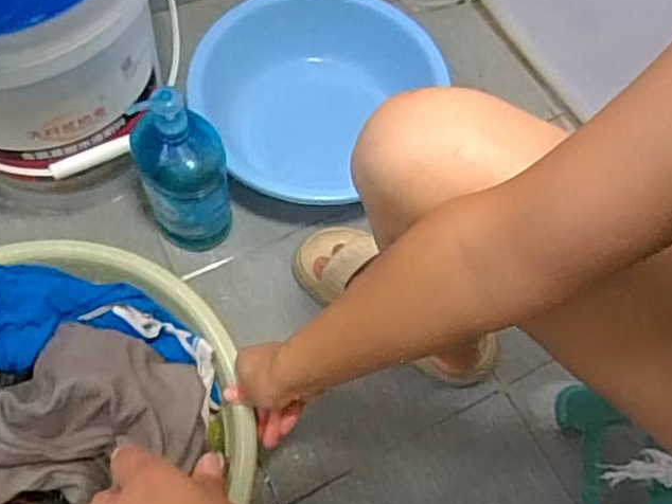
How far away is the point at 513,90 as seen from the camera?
98.8 cm

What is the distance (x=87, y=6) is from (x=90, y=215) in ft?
1.098

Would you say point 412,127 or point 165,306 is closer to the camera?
point 412,127

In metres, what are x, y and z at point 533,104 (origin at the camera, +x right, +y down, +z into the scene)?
(0.281, -0.210, 0.983)

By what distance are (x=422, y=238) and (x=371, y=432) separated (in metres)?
0.437

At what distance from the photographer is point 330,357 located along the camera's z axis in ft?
1.624

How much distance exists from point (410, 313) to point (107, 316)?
0.376 m

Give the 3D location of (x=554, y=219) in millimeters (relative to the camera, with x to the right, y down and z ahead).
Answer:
(108, -16, 344)

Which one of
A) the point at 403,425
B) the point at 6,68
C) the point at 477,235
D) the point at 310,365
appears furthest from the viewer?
the point at 403,425

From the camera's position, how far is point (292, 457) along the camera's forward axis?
77.9cm

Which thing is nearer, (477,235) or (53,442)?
(477,235)

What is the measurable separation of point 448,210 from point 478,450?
0.478m

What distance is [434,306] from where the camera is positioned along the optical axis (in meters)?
0.421

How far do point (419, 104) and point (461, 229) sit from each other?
9.2 centimetres

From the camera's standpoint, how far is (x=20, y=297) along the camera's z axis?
2.190 ft

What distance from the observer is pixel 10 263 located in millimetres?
695

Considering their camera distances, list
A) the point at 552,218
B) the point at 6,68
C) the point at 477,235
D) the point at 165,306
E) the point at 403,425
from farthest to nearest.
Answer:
the point at 403,425, the point at 165,306, the point at 6,68, the point at 477,235, the point at 552,218

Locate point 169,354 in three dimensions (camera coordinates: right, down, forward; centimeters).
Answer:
(-16.2, 9.9, 68.2)

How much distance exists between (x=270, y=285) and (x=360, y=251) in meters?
0.126

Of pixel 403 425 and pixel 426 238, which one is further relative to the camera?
pixel 403 425

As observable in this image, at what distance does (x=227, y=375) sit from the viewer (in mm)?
672

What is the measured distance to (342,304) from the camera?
0.481m

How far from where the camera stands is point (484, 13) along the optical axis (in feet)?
3.481
